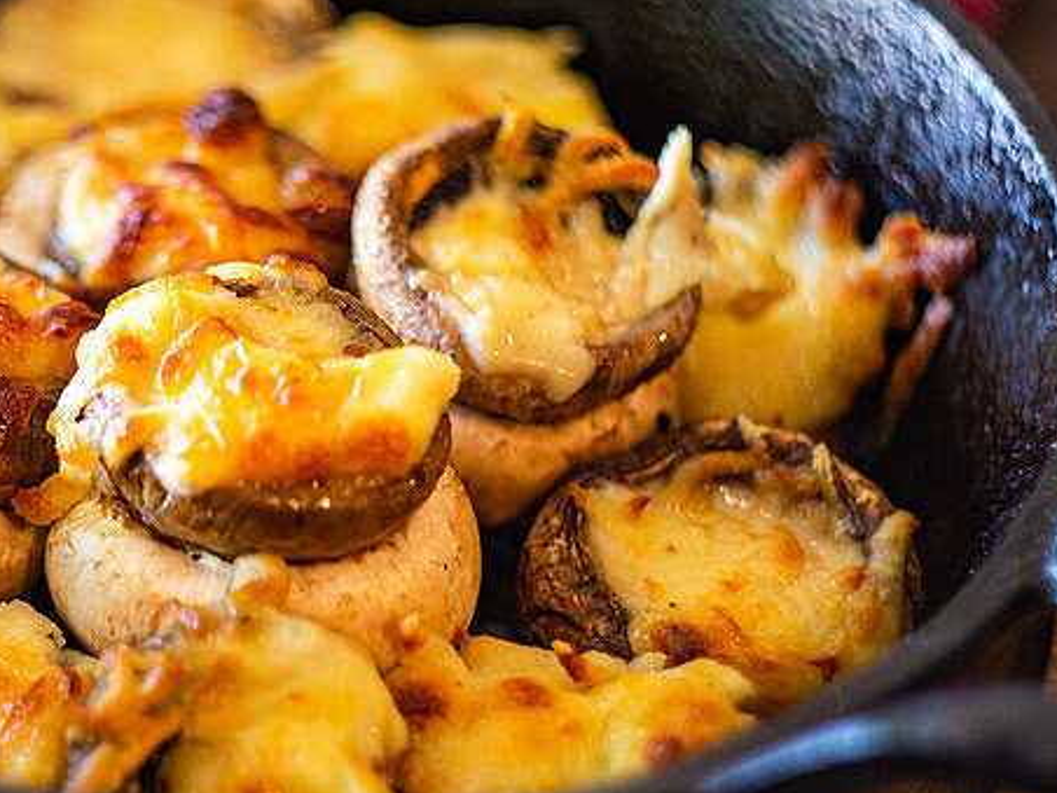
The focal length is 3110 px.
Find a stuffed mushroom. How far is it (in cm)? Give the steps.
Location: (253, 457)
Endpoints: (52, 436), (459, 483)
Size in pixels = √((459 − 52)² + (483 − 436)²) = 410 px
True size ≈ 4.3 cm
Depth = focal length × true size / size in pixels = 3110 × 4.3 / 410 = 32.6 cm
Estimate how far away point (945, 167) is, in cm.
38.2
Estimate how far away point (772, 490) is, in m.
0.357
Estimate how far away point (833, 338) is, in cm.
38.0
